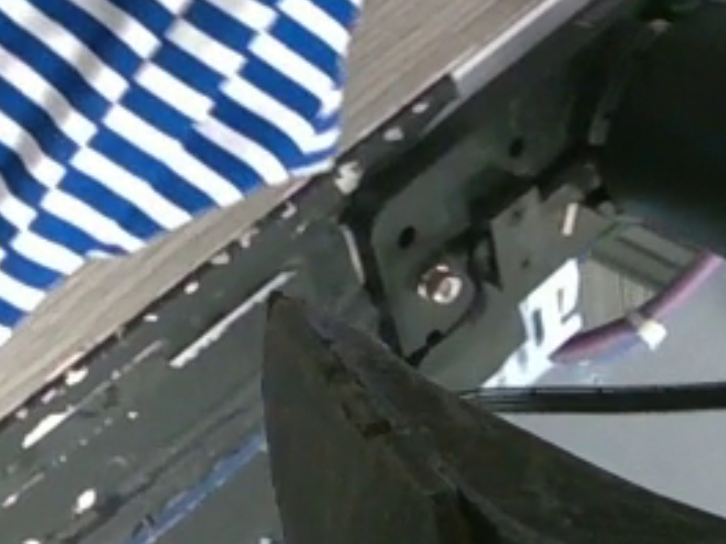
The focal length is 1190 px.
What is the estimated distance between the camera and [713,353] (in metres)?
0.483

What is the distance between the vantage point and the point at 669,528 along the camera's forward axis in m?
0.079

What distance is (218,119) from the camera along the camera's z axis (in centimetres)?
23.5

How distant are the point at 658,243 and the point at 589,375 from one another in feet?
0.160

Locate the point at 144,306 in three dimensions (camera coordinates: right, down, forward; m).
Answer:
(-0.050, 0.008, 0.272)

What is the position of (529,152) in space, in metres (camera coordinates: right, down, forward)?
(0.042, -0.032, 0.335)

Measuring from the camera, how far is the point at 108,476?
28.9 centimetres

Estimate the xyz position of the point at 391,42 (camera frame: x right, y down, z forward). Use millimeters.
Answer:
(6, -55, 291)

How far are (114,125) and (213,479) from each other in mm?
123

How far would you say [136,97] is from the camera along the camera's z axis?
0.223m

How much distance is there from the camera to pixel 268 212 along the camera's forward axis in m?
0.288

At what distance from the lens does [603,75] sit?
0.337 m

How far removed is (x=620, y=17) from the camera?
1.110ft

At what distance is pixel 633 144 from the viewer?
1.092 feet

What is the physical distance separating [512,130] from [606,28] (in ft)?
0.128

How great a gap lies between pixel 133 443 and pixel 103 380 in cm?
2.4

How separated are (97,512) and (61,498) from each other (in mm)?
14
